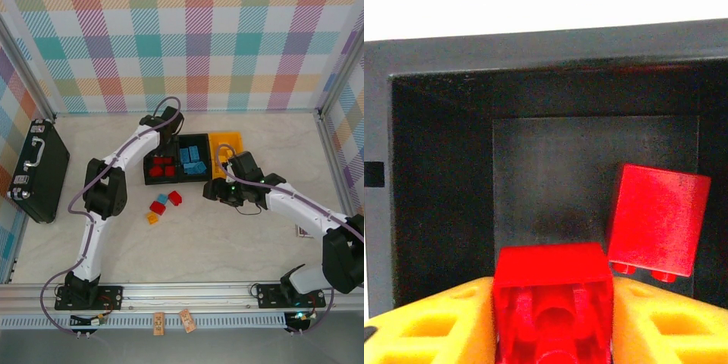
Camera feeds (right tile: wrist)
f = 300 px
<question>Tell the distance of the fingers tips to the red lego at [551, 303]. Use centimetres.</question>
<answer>1.4 centimetres</answer>
